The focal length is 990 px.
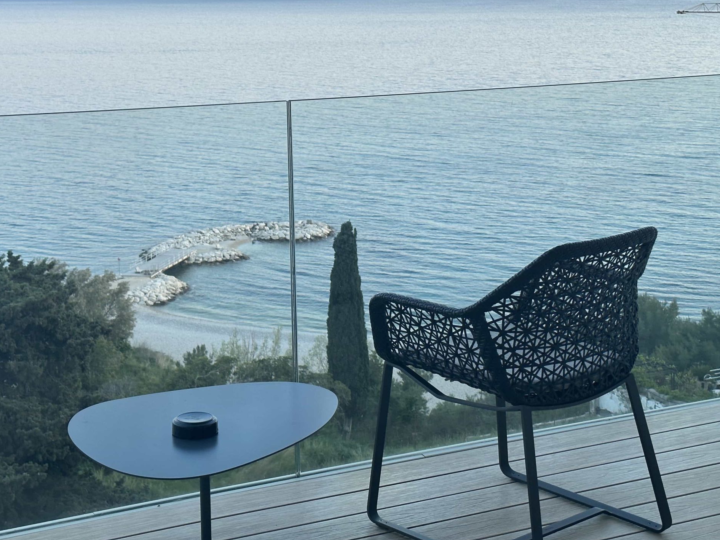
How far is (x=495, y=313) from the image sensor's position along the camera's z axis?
2.24m

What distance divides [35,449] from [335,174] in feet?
3.73

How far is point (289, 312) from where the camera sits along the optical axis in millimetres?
2914

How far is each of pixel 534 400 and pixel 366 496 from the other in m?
0.76

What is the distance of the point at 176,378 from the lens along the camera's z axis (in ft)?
9.06

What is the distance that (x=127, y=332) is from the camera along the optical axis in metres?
2.69

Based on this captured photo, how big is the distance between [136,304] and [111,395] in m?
0.27

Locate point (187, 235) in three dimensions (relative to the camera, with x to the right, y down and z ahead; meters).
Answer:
(-0.48, -0.09, 2.72)

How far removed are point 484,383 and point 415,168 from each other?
37.4 inches

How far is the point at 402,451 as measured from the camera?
10.2 feet

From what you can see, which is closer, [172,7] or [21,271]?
[21,271]

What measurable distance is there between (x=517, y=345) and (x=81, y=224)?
46.6 inches

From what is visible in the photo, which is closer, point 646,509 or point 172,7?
point 646,509

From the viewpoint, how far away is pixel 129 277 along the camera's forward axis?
8.75 ft

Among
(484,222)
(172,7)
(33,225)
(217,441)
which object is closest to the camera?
(217,441)

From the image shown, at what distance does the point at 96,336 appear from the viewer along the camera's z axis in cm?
267

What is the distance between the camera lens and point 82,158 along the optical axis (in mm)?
2580

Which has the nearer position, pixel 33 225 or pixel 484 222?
pixel 33 225

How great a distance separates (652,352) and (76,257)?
78.2 inches

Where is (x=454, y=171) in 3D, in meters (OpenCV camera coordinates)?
(0.30, -0.31, 3.13)

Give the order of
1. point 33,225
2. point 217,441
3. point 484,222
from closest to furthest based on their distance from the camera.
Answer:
point 217,441 < point 33,225 < point 484,222

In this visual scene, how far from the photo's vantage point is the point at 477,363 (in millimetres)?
2308

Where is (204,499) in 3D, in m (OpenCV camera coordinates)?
(-0.36, 0.52, 2.26)
